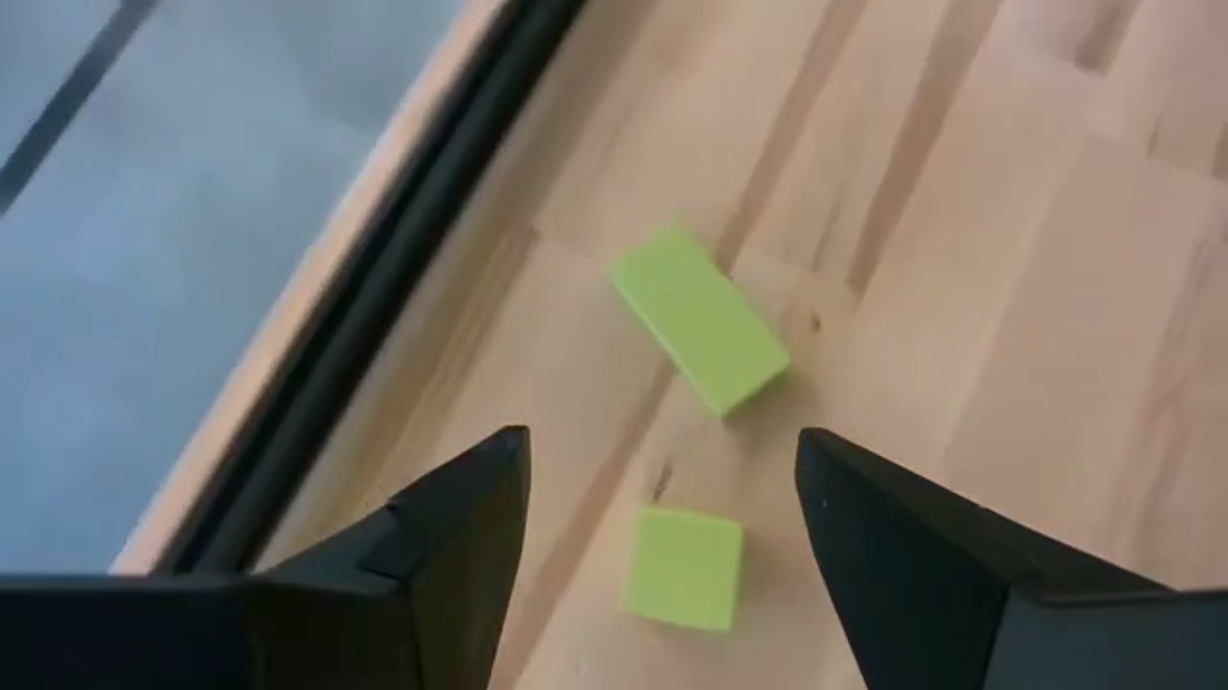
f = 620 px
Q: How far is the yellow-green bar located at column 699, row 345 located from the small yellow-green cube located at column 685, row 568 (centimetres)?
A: 6.7 cm
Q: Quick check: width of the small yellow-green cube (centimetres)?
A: 3.0 cm
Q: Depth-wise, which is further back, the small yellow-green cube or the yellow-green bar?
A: The yellow-green bar
